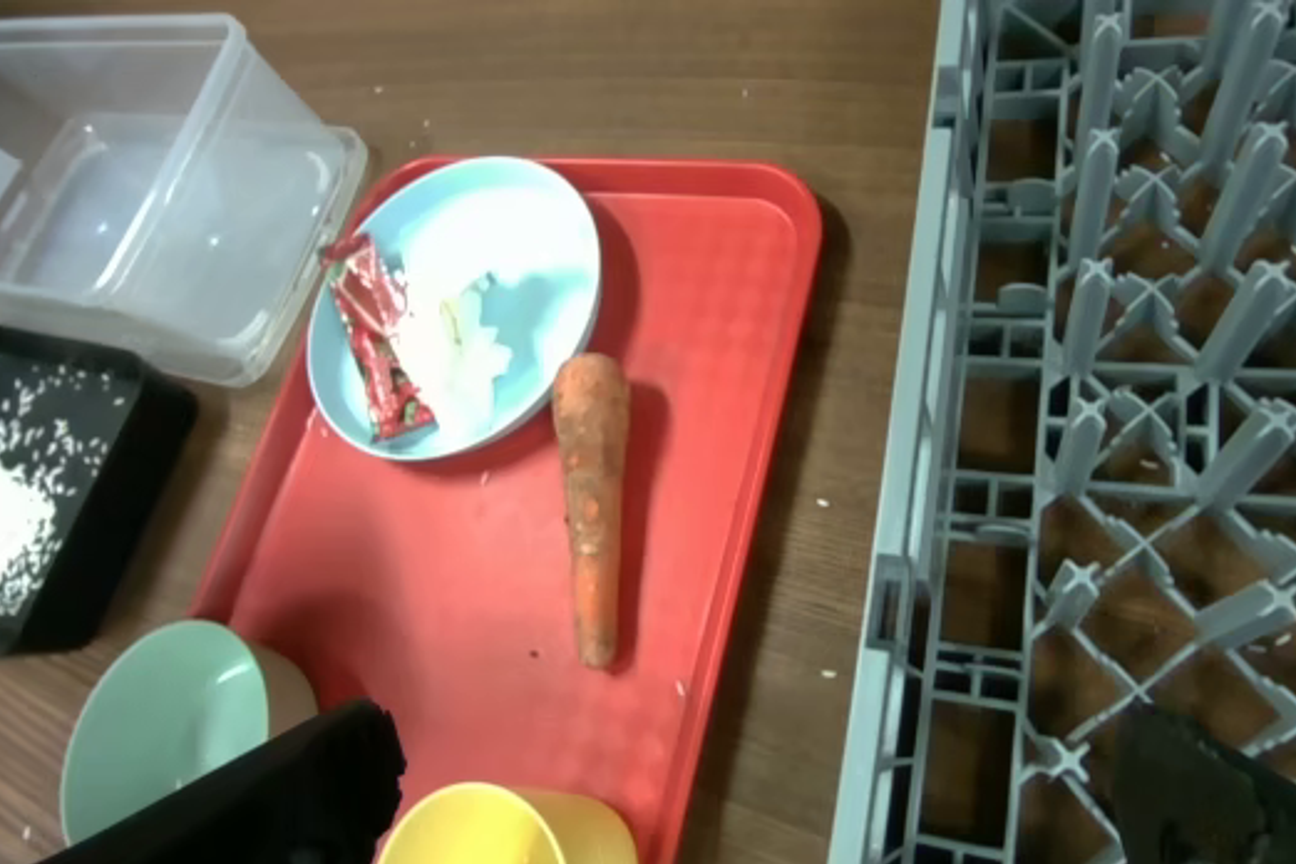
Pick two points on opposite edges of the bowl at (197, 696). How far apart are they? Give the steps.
Real size ≈ 11.2 cm
Edge pixels: (65, 764), (270, 653)
Apparent size = √((270 - 65)² + (764 - 653)²) = 233 px
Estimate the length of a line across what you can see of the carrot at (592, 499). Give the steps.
Real size ≈ 14.3 cm
Edge pixels: (592, 353), (592, 666)
Apparent size = 666 - 353 = 313 px
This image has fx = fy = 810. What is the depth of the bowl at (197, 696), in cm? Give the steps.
Distance from the camera = focal length · real size / apparent size = 810 · 11.2 / 233 = 38.9 cm
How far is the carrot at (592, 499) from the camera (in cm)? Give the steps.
Distance from the camera = focal length · real size / apparent size = 810 · 14.3 / 313 = 37.0 cm
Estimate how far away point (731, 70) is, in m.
0.47
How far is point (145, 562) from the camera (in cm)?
46.9
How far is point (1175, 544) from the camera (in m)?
0.32
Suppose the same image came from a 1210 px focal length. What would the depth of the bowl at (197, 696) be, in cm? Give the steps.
Distance from the camera = focal length · real size / apparent size = 1210 · 11.2 / 233 = 58.2 cm
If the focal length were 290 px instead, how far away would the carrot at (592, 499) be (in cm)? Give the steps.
Distance from the camera = focal length · real size / apparent size = 290 · 14.3 / 313 = 13.2 cm
